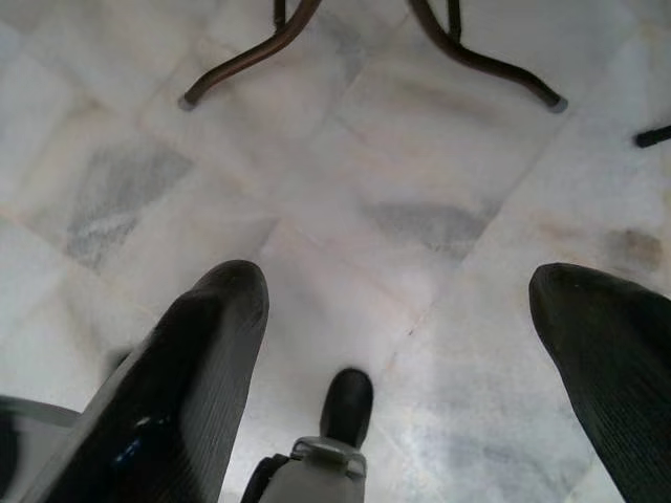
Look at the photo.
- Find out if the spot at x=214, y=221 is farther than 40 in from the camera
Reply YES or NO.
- NO
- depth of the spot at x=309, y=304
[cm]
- I'd estimate 66.9 cm.
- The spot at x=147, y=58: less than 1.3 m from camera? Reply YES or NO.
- YES
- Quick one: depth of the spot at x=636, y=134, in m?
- I'd say 0.688 m.
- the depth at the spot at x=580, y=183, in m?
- Its depth is about 0.677 m.
